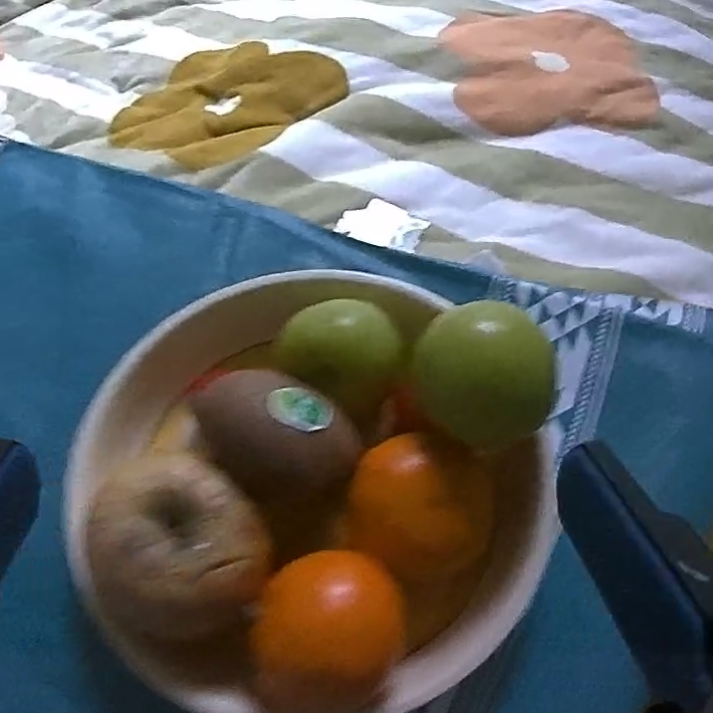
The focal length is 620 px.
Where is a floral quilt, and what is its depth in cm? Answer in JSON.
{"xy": [584, 100], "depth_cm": 63.5}
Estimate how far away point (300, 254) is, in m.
0.339
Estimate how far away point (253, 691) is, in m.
0.187
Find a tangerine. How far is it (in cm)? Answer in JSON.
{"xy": [328, 631], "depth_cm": 16.6}
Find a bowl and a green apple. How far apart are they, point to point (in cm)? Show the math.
Bowl: at (205, 676), depth: about 19.3 cm
Green apple: at (479, 368), depth: about 20.4 cm
Offset across the image: about 15.3 cm
Depth offset = 20.4 - 19.3 = 1.1 cm
Total distance = sqrt(offset across the image^2 + depth offset^2) = sqrt(15.3^2 + 1.1^2) = 15.3 cm
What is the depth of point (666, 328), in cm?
26.6
